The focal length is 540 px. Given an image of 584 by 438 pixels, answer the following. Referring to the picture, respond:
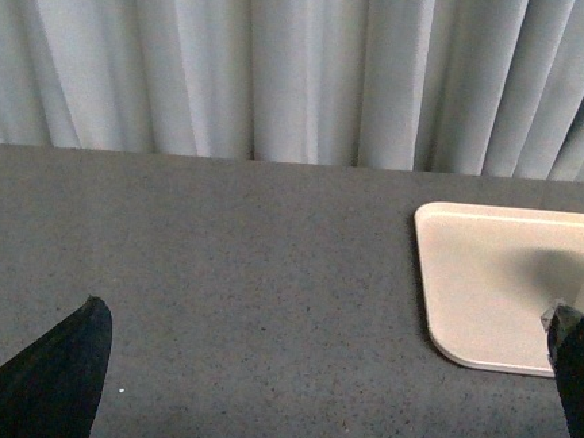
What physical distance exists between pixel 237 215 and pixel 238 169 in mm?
114

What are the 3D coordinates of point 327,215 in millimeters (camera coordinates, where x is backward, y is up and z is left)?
(-592, 4, -39)

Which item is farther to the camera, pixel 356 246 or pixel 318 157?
pixel 318 157

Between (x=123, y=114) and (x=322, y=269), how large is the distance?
36.9 cm

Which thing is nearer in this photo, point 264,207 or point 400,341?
point 400,341

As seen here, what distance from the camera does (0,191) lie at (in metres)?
0.617

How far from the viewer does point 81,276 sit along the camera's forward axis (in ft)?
1.591

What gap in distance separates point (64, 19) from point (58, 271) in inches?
11.81

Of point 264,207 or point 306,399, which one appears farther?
point 264,207

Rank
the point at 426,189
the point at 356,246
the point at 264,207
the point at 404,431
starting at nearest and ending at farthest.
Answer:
the point at 404,431 → the point at 356,246 → the point at 264,207 → the point at 426,189

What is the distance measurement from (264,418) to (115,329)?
0.478 ft

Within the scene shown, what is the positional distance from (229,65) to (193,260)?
0.266 meters

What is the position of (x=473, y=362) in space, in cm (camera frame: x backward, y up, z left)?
(-40.0, -10.5, -13.3)

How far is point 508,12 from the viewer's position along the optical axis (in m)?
0.543

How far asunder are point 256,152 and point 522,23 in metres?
0.343

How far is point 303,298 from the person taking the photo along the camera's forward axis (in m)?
0.470

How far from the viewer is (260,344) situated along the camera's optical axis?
1.384 feet

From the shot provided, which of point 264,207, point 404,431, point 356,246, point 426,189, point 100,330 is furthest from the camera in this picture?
point 426,189

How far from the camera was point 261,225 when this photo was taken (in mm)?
571

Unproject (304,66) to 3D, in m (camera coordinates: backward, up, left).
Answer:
(-0.613, 0.174, -0.014)

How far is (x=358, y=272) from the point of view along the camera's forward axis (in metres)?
0.506

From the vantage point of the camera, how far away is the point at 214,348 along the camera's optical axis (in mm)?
416

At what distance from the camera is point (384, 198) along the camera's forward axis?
629 mm
